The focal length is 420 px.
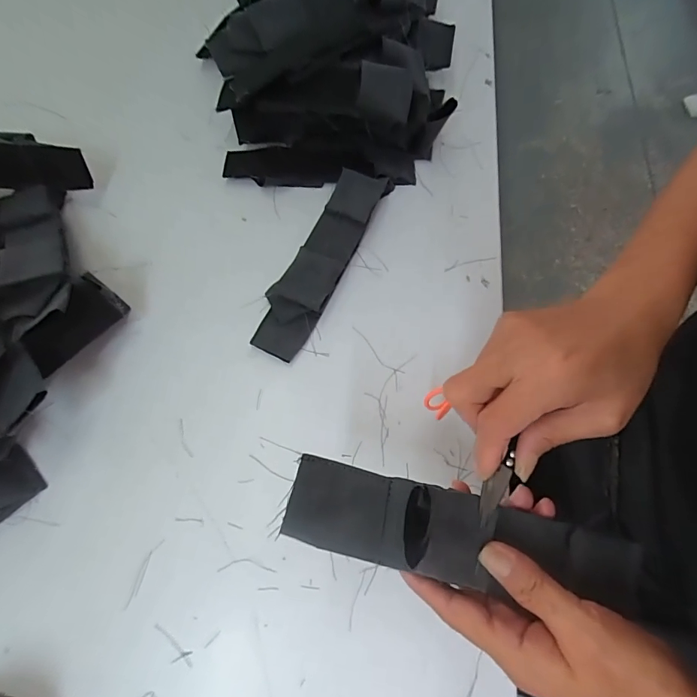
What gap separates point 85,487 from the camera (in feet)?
1.098

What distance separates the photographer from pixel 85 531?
1.064 feet

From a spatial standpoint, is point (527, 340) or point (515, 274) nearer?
point (527, 340)

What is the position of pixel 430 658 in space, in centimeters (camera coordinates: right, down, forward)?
(5.8, 21.7, 29.3)

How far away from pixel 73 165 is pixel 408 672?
0.526m

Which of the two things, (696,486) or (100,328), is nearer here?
(696,486)

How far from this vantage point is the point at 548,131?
1.516 meters

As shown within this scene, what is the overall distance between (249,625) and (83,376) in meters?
0.246

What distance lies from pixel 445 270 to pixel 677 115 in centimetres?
165.6

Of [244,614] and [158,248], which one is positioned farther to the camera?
[158,248]

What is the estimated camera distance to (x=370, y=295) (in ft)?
1.287

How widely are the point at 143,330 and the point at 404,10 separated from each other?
380 mm

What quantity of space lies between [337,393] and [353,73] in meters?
0.296

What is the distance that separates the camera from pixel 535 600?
0.646 ft

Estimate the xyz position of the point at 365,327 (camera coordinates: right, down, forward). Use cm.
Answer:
(1.5, -2.0, 38.2)

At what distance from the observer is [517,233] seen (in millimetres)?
1295

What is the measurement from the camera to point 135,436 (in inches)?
13.77

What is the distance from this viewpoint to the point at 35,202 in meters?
0.398

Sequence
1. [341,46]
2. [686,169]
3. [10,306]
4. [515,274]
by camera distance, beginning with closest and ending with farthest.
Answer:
[686,169]
[10,306]
[341,46]
[515,274]

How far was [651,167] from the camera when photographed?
139.4 cm

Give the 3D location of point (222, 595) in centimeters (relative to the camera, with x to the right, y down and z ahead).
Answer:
(-9.2, 18.1, 30.8)

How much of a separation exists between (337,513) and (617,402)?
0.150 metres

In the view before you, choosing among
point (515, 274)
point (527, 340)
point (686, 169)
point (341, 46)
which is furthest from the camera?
point (515, 274)
